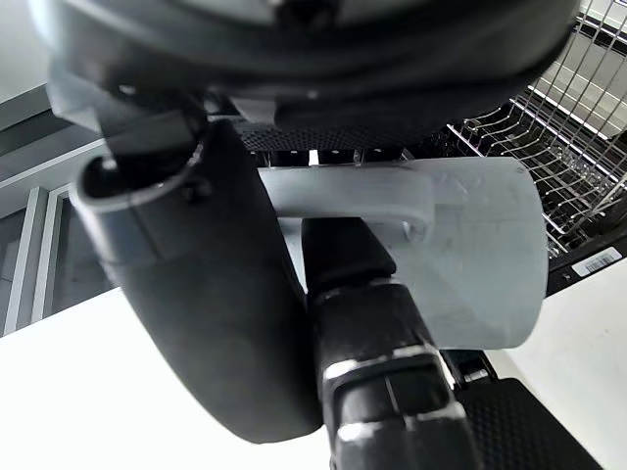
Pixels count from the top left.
1. Need depth of pixel (602, 231) from the camera.
(A) 33.5 cm
(B) 70.4 cm
(A) 33.5 cm
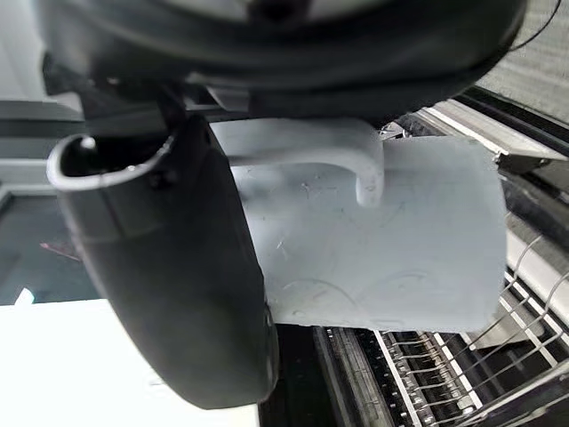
2. Need depth of pixel (298, 166) from the camera.
(A) 4.2 cm
(B) 2.2 cm
(C) 8.0 cm
(C) 8.0 cm
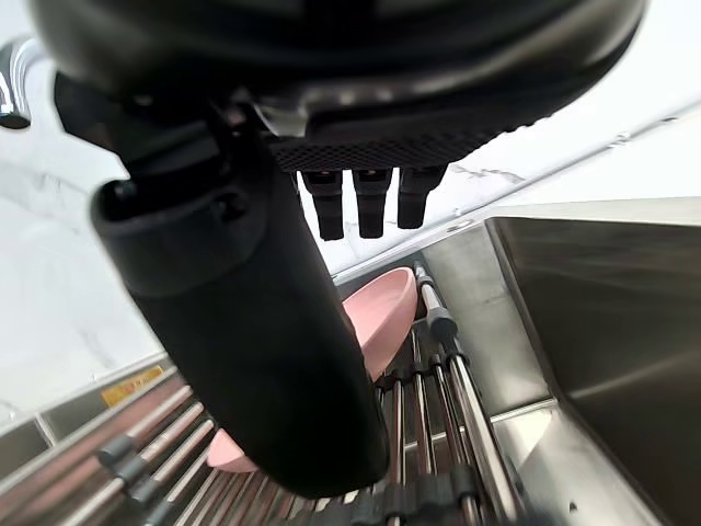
3. Need depth of pixel (107, 361) from the camera.
(A) 195.2 cm
(B) 358.5 cm
(C) 106.3 cm
(D) 57.9 cm
(D) 57.9 cm
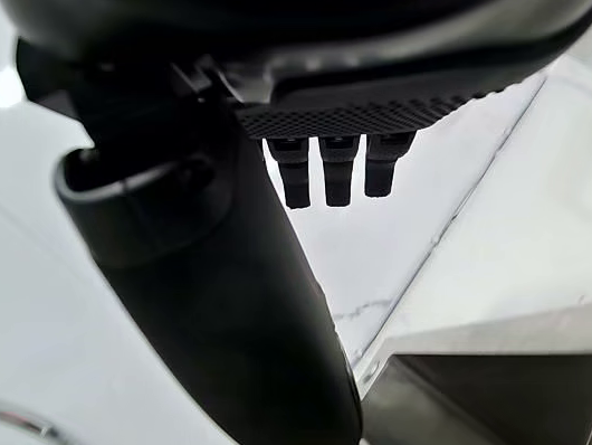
4. Need depth of pixel (18, 422) from the camera.
(A) 25.6 cm
(B) 44.3 cm
(B) 44.3 cm
